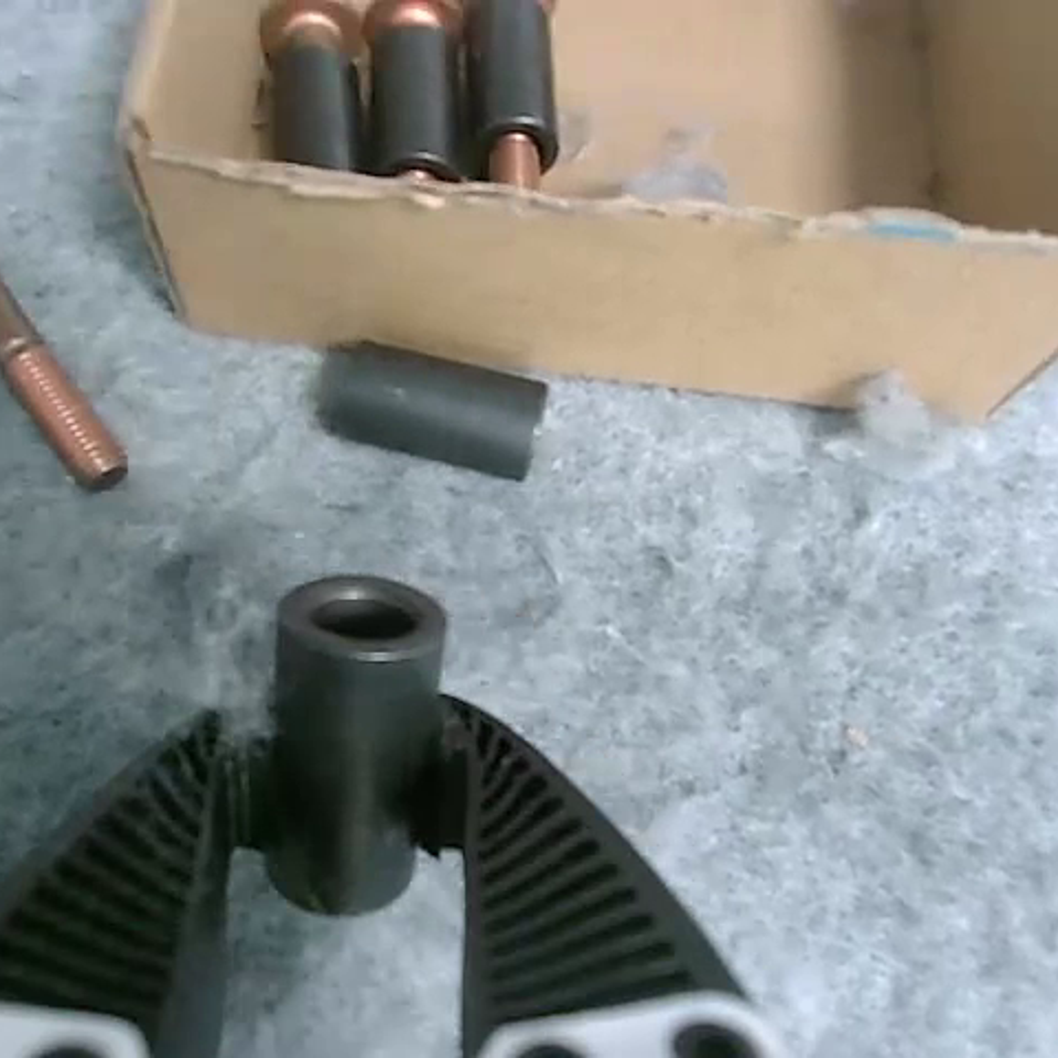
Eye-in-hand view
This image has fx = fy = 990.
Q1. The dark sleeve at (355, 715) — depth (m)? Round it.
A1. Close to 0.10 m.

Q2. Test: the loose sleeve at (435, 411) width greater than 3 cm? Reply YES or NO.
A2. NO

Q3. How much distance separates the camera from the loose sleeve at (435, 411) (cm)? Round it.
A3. Its depth is about 17 cm.

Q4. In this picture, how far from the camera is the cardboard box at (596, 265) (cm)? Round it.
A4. I'd estimate 15 cm.

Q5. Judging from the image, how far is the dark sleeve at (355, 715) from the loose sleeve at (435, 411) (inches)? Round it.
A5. It comes to 3 in.

